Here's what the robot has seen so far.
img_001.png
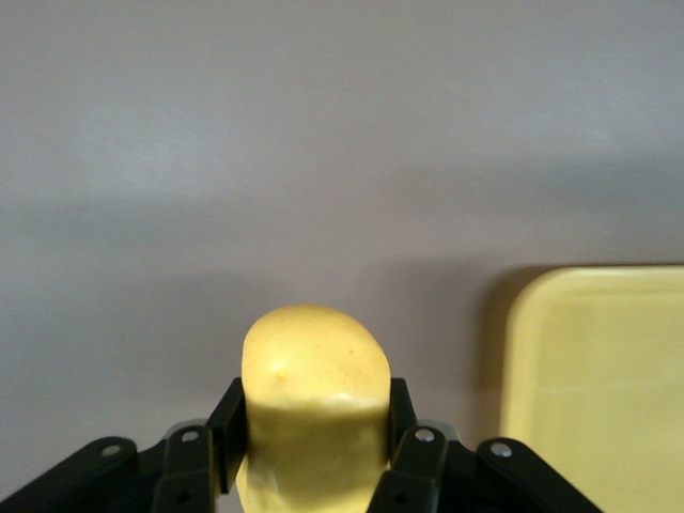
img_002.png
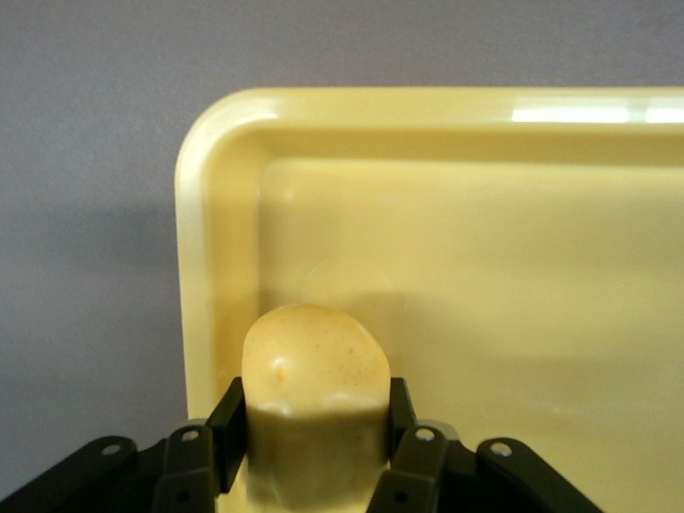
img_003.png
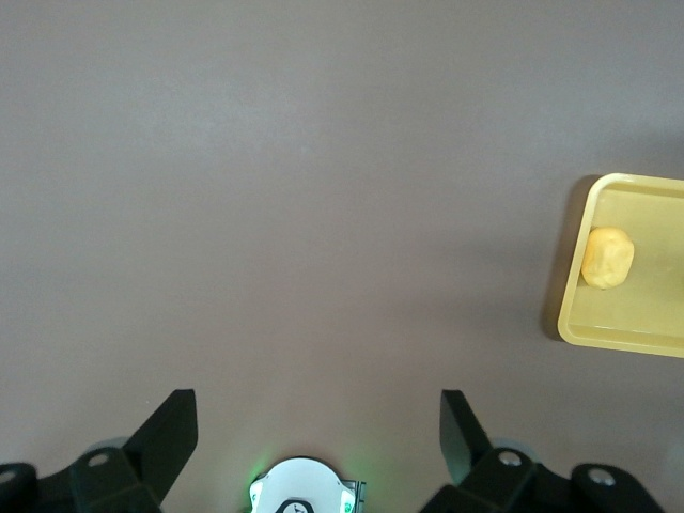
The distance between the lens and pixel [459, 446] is 124 millimetres.
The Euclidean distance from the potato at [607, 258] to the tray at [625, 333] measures 146 millimetres.
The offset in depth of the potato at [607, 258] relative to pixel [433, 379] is -89 millimetres.
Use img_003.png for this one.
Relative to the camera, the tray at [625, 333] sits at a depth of 640 millimetres.
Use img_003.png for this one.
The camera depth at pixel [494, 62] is 578 millimetres.
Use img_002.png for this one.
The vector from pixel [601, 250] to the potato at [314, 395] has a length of 138 millimetres.
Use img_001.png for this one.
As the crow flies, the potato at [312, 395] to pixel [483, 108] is 195 millimetres.
